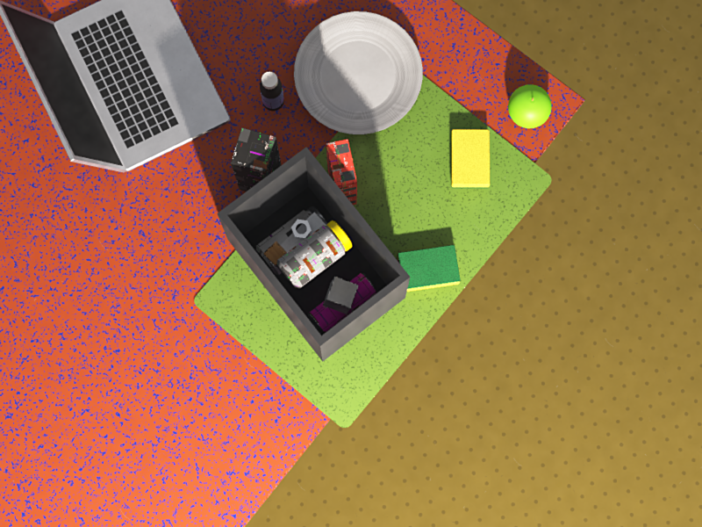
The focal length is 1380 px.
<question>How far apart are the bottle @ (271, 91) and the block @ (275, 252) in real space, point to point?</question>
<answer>33 cm</answer>
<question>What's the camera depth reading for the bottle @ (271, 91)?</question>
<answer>262 cm</answer>
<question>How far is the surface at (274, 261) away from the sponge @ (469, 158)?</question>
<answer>45 cm</answer>
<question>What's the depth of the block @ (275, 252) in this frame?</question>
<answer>251 cm</answer>
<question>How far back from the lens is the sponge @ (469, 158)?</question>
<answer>268 cm</answer>
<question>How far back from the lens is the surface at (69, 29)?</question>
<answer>275 cm</answer>
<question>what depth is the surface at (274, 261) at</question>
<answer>251 cm</answer>
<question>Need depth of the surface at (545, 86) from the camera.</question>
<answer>274 cm</answer>
